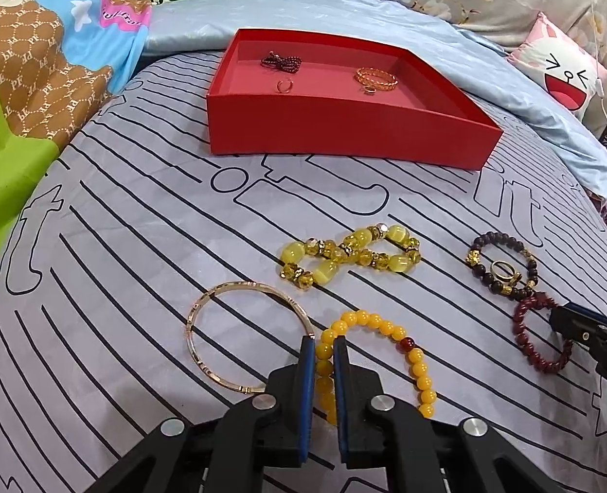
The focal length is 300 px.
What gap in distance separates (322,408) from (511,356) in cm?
12.0

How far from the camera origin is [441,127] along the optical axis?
0.203 m

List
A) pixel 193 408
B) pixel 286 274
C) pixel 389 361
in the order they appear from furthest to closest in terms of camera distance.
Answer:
pixel 286 274
pixel 389 361
pixel 193 408

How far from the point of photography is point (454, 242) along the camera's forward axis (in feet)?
0.614

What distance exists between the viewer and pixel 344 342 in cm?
11.2

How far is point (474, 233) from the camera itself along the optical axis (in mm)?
196

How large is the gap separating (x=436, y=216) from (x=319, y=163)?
0.308ft

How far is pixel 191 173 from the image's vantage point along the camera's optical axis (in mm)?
196

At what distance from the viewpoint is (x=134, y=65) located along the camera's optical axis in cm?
32.6

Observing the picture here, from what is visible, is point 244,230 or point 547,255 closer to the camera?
point 244,230

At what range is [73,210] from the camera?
164 millimetres

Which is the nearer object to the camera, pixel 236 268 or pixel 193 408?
pixel 193 408

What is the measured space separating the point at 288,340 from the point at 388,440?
3.17 inches

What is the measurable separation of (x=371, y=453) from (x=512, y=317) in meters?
0.154

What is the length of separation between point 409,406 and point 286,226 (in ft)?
0.417

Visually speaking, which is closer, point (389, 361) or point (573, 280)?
point (389, 361)

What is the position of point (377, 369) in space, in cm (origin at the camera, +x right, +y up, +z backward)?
(3.5, -5.9, -13.2)

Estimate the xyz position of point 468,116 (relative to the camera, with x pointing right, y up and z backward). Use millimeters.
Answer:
(163, 135, -250)

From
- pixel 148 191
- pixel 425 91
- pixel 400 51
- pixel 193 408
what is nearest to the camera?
pixel 193 408

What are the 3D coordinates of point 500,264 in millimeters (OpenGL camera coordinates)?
(143, -11, -183)

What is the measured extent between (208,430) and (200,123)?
24.0cm

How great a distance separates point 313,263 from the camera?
16.4 centimetres

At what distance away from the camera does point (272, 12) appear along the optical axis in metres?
0.453
